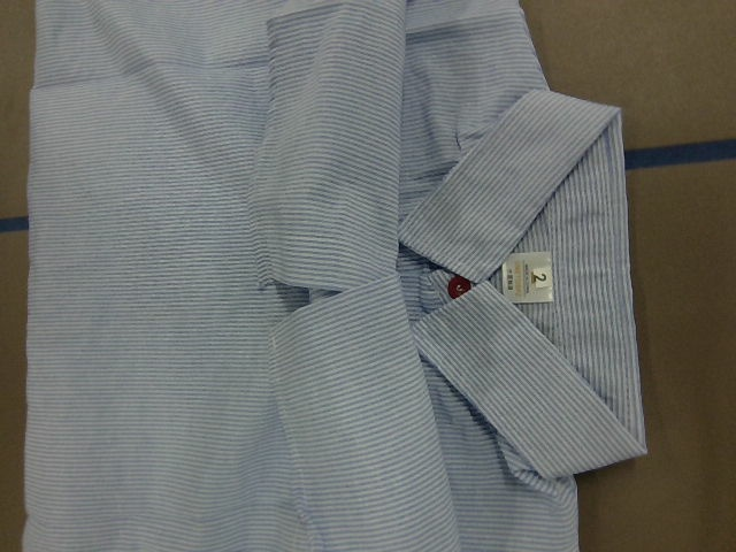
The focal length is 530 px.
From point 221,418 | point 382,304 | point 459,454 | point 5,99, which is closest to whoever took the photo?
point 382,304

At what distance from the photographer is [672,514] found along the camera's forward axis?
0.243 meters

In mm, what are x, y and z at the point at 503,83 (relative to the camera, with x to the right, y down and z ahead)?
(68, -98, 272)

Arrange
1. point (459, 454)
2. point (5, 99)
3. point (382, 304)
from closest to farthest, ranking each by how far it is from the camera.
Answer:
point (382, 304)
point (459, 454)
point (5, 99)

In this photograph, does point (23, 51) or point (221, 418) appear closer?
point (221, 418)

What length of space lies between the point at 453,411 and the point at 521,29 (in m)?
0.196

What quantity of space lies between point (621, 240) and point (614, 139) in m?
0.048

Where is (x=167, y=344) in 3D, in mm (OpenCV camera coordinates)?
(-110, 38, 291)

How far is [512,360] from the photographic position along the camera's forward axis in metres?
0.250

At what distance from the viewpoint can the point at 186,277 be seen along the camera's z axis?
11.57 inches

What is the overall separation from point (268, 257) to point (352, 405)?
83 millimetres

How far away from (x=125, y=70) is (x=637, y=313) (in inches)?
12.29

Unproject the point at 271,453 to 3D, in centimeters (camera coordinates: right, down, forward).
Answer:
(-4.9, 9.0, 26.8)

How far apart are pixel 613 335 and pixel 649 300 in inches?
1.14

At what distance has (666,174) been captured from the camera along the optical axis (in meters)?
0.260

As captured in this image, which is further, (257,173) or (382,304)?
(257,173)

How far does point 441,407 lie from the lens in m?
0.260

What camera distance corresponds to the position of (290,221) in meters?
0.239

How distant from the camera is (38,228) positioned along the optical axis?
31.8 cm

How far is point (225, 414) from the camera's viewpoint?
275 mm

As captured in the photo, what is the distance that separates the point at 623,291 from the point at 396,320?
107mm

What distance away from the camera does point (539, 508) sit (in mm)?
241

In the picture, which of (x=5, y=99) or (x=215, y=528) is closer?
(x=215, y=528)
